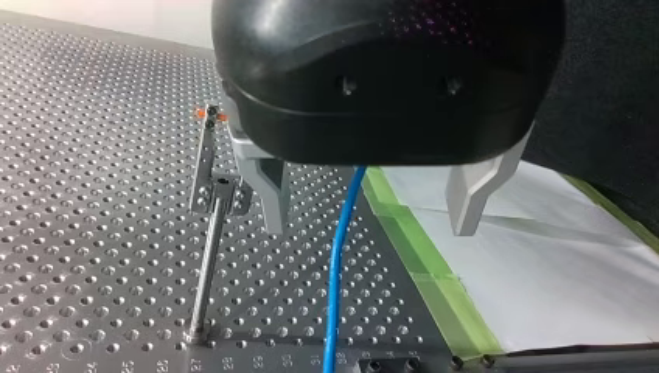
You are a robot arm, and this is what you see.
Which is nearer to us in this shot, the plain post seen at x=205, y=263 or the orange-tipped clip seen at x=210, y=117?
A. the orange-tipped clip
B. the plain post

A. the orange-tipped clip

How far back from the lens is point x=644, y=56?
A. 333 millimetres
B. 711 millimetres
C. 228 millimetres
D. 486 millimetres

B. 711 millimetres

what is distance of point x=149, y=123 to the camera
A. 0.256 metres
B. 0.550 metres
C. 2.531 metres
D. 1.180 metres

B. 0.550 metres

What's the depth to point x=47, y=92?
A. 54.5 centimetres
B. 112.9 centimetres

A. 54.5 centimetres

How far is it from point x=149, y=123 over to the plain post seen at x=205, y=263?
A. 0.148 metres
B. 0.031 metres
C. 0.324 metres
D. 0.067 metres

C. 0.324 metres

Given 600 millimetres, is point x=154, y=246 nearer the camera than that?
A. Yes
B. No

A. Yes

